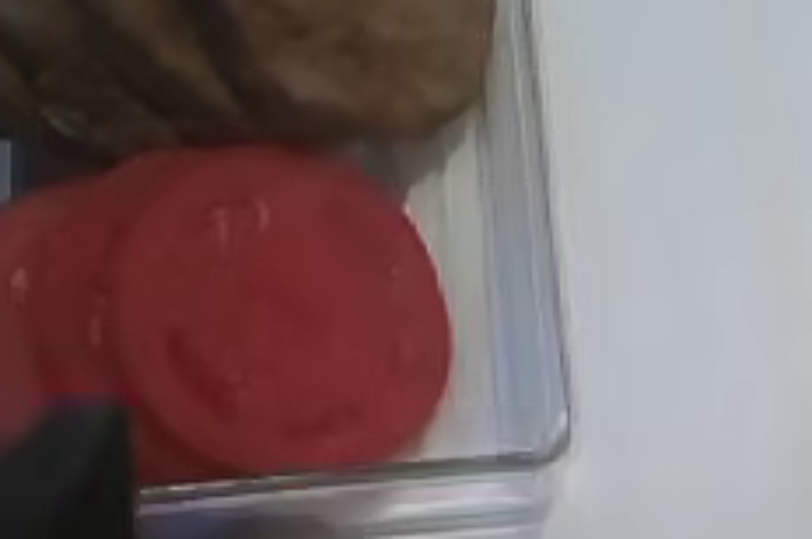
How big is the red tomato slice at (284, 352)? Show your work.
Physical span ≈ 7.4 cm
Endpoints: (270, 153), (293, 468)
Apparent span = √((293 − 270)² + (468 − 153)²) = 316 px
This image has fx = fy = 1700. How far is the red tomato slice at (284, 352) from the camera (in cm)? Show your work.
Depth = focal length × physical span / apparent span = 1700 × 7.4 / 316 = 39.8 cm
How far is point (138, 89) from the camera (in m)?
0.393
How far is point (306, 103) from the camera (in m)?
0.393
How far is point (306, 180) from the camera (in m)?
0.403
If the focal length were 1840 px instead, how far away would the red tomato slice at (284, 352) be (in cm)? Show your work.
Depth = focal length × physical span / apparent span = 1840 × 7.4 / 316 = 43.1 cm
